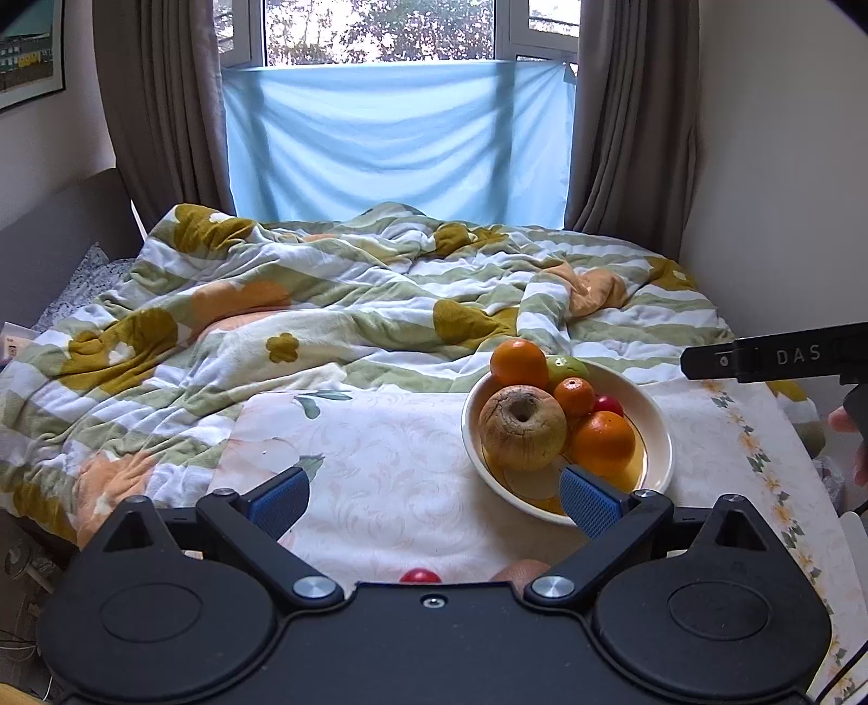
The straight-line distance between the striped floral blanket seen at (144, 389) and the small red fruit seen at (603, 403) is 82.2cm.
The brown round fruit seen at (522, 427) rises 6.7cm from the table.
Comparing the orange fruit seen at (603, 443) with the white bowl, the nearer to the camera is the orange fruit.
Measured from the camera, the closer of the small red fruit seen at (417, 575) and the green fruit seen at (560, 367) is the small red fruit.
